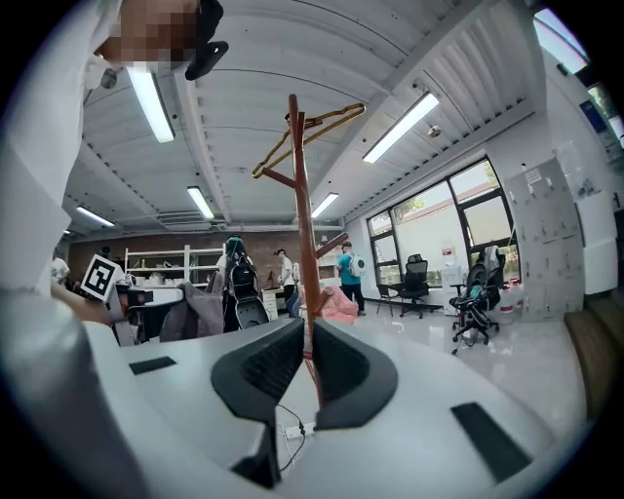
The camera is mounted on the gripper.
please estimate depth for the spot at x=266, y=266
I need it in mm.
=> Somewhere near 4297 millimeters.
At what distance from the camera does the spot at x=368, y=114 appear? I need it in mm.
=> 1333 millimeters or so.
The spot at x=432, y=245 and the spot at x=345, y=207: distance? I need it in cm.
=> The distance is about 257 centimeters.
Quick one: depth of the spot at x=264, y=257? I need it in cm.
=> It's about 433 centimeters away.
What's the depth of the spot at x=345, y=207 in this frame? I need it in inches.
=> The depth is 170 inches.
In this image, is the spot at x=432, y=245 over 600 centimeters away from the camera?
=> No.
